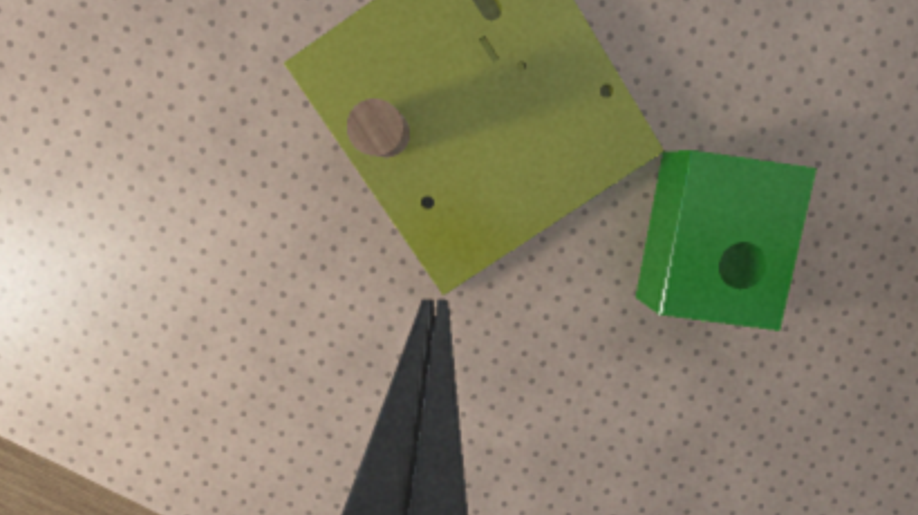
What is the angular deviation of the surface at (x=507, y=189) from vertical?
Approx. 90 degrees.

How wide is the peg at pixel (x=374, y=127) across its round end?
Approx. 1.2 in.

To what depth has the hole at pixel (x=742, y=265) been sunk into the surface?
Approx. 0.8 in.

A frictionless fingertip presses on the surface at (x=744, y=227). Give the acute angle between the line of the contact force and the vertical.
Approx. 0 degrees.

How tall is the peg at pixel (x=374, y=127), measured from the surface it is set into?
Approx. 2.1 in.

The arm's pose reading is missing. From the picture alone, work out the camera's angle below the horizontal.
Approx. 81 degrees.

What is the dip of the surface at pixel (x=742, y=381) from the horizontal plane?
Approx. 0 degrees.

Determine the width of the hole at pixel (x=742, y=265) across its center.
Approx. 1.1 in.

